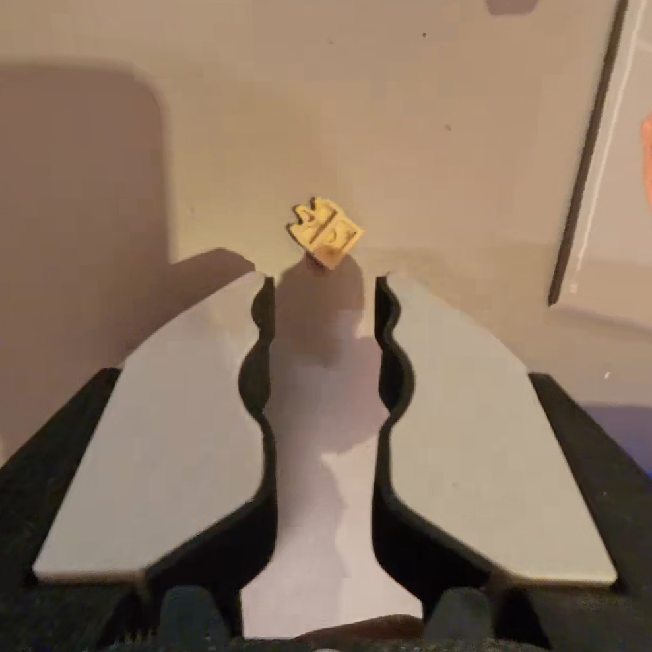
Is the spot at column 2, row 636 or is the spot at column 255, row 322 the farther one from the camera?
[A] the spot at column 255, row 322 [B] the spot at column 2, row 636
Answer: [A]
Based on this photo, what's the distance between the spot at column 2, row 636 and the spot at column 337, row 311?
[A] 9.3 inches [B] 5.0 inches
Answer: [B]
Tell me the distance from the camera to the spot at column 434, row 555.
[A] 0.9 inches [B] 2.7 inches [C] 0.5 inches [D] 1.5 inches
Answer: [B]
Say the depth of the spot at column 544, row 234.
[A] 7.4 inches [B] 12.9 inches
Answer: [A]
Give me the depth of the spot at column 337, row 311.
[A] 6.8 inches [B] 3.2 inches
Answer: [A]
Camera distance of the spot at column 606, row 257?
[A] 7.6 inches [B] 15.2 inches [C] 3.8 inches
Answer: [A]
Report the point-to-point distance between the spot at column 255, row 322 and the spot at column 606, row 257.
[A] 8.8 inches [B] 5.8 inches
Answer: [B]
